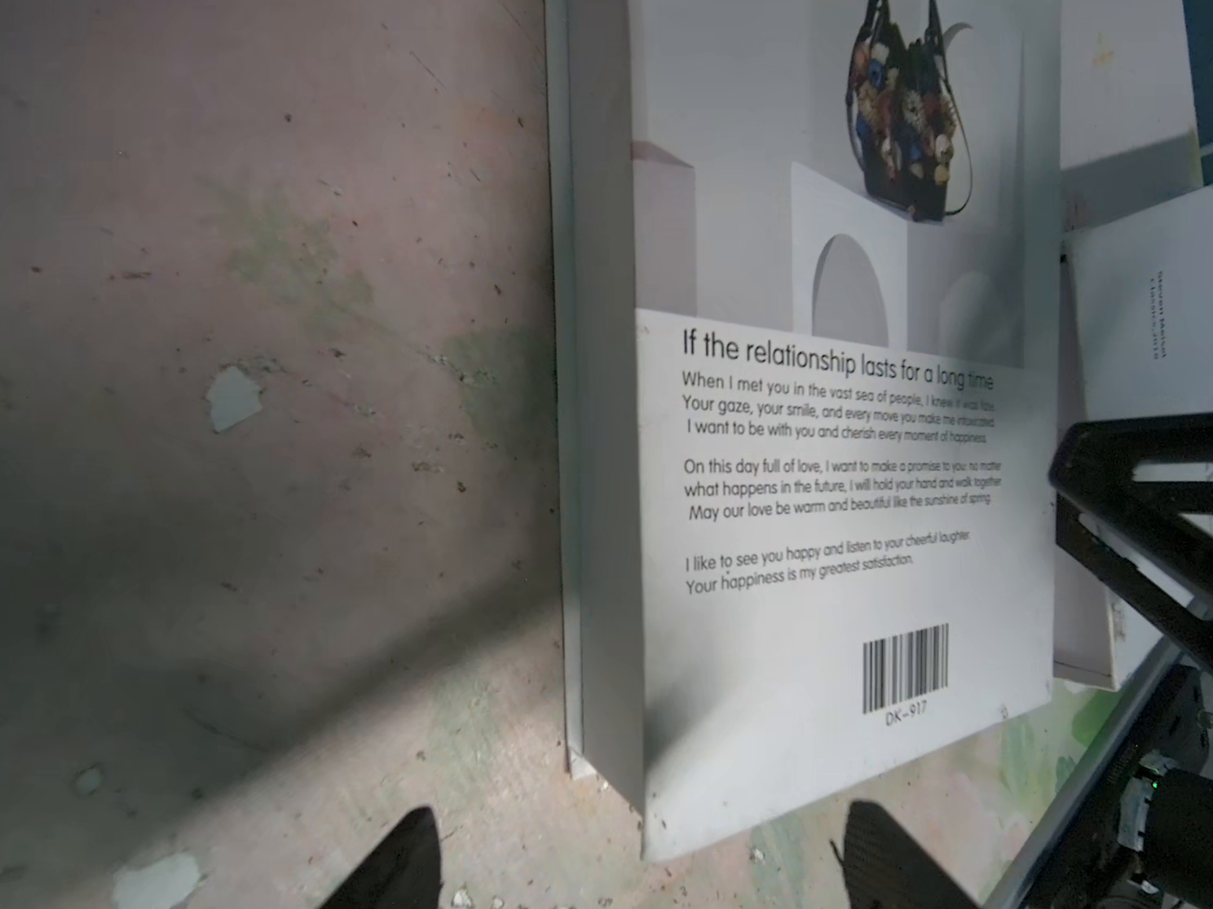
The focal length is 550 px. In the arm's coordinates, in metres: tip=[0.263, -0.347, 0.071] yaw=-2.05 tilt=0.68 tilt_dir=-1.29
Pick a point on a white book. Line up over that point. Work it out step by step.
White book: at (1191, 275)
Going straight down, the gripper lands at: (522, 716)
Error right in the picture ≈ 0.290 m
Error up in the picture ≈ 0.147 m
Picture right, in the arm's axes = (cos(yaw), sin(yaw)) = (cos(-2.05), sin(-2.05)) = (-0.461, -0.887)
Picture up, in the arm's axes = (-sin(yaw), cos(yaw)) = (0.887, -0.461)
Move = error right × picture right + error up × picture up = 0.290 × (-0.461, -0.887) + 0.147 × (0.887, -0.461) = (-0.003, -0.325) m
Target = tip + move = (0.263, -0.347) + (-0.003, -0.325) = (0.260, -0.672) m
Distance to move = √((-0.003)² + (-0.325)²) = 0.325 m
Already lined up (within 0.02 m)? 0.325 ≥ 0.02, so no
